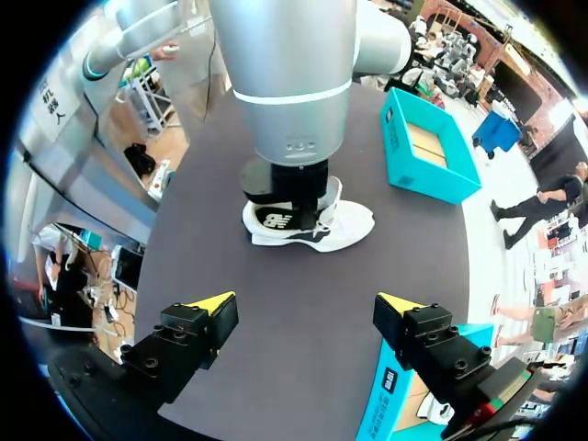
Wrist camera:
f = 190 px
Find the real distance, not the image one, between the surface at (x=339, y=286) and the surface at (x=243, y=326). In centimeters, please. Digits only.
23.4
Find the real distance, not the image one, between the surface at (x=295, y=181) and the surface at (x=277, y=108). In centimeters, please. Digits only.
10.8
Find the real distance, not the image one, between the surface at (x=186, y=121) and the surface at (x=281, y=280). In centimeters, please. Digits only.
92.2
